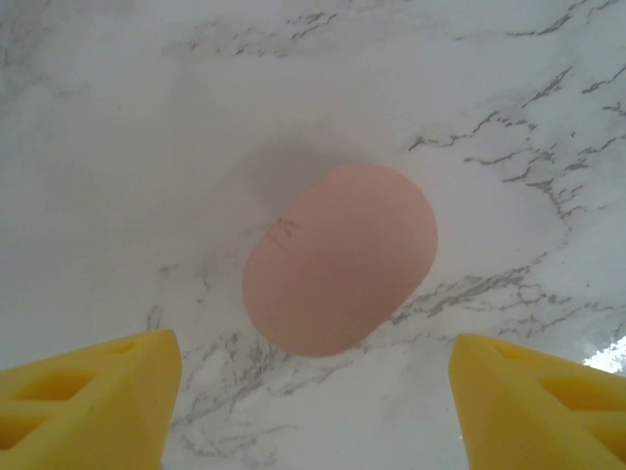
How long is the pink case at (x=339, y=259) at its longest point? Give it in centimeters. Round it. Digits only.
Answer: 6
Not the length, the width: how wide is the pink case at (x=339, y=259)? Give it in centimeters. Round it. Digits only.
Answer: 4
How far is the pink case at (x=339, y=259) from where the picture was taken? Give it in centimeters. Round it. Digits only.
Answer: 10
